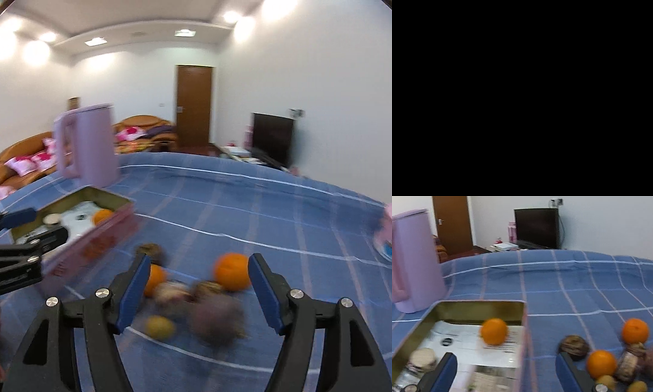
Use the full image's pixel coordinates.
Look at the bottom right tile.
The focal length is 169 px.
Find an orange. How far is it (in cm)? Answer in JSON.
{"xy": [494, 331], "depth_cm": 22.2}
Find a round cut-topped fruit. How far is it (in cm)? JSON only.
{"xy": [423, 360], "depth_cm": 17.4}
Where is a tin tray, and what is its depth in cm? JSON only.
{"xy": [521, 357], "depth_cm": 15.3}
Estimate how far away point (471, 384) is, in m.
0.180
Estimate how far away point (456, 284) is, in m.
0.415
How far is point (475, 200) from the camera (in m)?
3.311
